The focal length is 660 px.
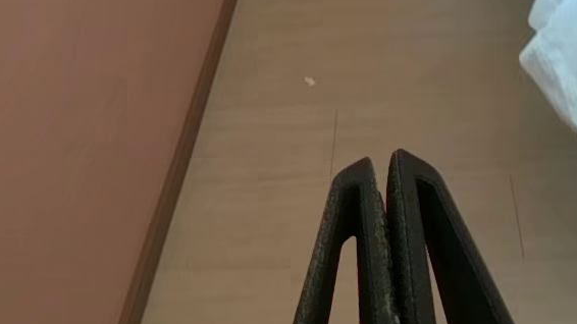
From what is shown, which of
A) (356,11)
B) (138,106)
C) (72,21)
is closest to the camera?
(72,21)

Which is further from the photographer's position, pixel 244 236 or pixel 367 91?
pixel 367 91

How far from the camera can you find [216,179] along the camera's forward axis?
117.1 centimetres

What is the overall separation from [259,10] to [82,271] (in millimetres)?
901

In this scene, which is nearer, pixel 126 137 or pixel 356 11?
pixel 126 137

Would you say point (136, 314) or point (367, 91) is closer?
point (136, 314)

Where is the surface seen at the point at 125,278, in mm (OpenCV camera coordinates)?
(-232, 169, 960)

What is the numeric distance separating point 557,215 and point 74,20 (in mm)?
737

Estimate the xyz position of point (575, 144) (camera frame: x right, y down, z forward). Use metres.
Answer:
(0.485, -0.030, 1.087)

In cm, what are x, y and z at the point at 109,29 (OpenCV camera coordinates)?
(-25.2, -18.9, 97.3)

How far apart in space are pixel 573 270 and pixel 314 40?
0.770 metres

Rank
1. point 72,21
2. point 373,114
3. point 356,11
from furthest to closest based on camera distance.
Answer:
point 356,11 → point 373,114 → point 72,21

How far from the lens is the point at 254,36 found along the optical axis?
4.931 feet

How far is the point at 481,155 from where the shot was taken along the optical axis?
1105 mm

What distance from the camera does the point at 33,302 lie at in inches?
29.17

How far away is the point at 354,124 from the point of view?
1223 millimetres

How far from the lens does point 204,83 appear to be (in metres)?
1.354

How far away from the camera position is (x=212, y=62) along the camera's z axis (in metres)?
1.403

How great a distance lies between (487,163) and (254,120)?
448 millimetres

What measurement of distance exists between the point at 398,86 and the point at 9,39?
0.747 metres

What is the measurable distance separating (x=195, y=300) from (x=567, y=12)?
0.640 metres

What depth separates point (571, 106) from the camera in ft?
2.172

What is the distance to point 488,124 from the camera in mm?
1157
